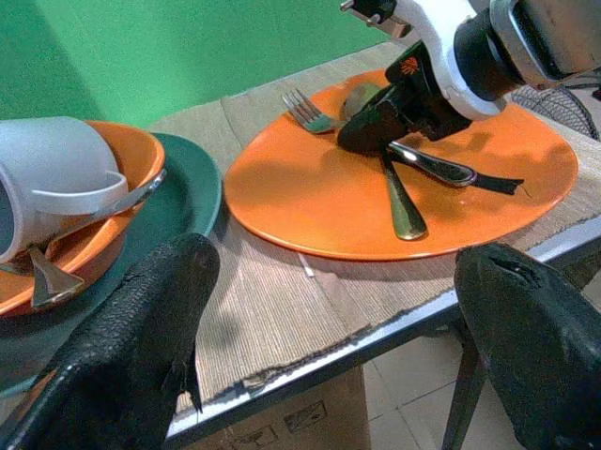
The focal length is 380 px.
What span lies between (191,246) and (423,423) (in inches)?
33.34

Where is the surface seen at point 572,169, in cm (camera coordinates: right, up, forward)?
(16.1, 3.4, 23.0)

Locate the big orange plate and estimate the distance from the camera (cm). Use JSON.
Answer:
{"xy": [309, 187], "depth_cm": 27.8}

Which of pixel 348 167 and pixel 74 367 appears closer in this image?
pixel 74 367

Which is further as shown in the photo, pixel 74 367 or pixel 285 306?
pixel 285 306

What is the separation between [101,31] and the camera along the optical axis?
1.142 ft

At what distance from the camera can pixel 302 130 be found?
330 mm

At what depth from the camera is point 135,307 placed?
6.5 centimetres

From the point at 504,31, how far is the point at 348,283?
14.6 cm

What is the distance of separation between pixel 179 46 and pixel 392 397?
766 millimetres

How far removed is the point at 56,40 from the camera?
339mm

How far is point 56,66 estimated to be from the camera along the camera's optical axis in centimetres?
35.0

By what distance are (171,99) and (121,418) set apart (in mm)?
400

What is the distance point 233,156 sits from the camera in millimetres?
337

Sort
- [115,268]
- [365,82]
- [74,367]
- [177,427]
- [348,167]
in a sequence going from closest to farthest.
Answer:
[74,367] < [177,427] < [115,268] < [348,167] < [365,82]

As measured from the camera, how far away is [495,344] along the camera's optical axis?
0.081 metres

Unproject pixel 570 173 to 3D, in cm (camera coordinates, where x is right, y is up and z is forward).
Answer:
(15.9, 3.1, 22.9)

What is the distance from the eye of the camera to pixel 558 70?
171 millimetres
